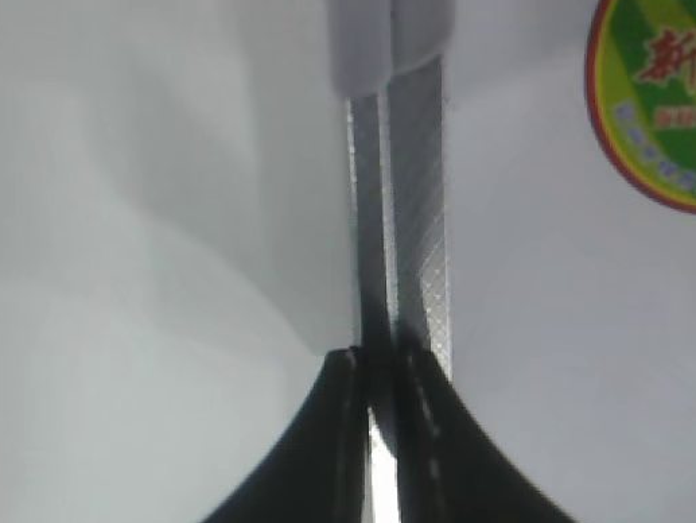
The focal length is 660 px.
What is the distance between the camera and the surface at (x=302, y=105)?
11 cm
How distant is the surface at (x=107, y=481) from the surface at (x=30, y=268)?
4 cm
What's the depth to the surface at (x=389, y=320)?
12 cm
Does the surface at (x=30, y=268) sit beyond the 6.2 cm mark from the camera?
yes
